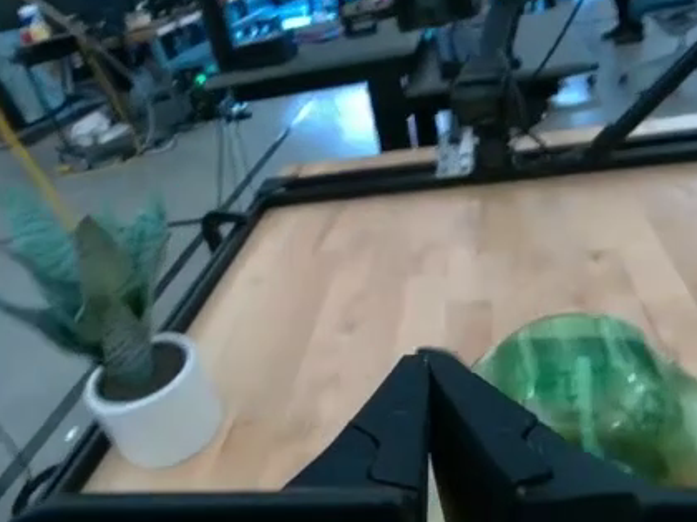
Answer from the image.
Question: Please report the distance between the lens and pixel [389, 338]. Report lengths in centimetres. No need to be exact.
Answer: 53 centimetres

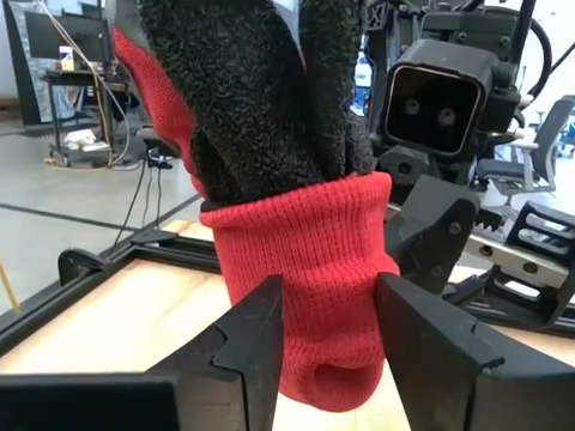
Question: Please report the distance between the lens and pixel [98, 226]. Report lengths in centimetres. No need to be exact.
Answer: 291 centimetres

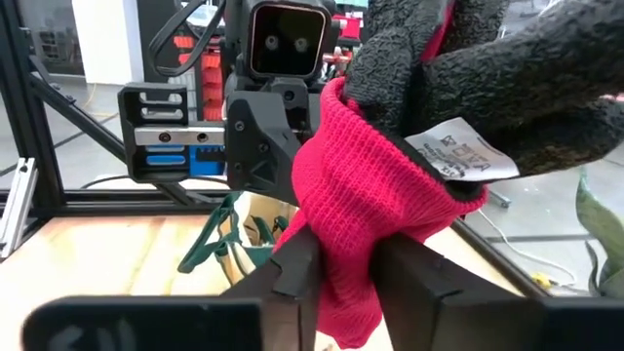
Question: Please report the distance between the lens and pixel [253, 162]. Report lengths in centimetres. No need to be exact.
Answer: 18 centimetres

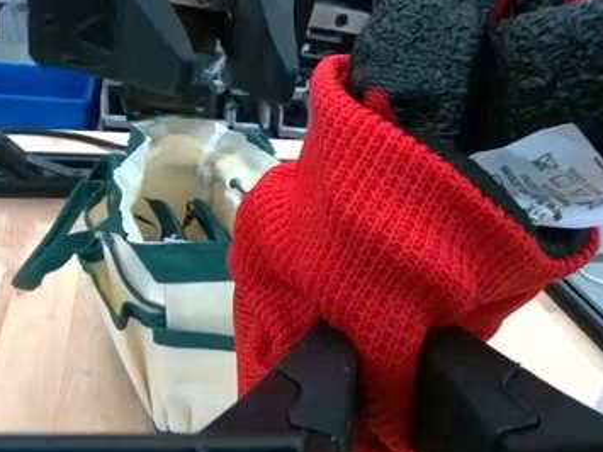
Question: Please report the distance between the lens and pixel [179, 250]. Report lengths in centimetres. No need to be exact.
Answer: 27 centimetres

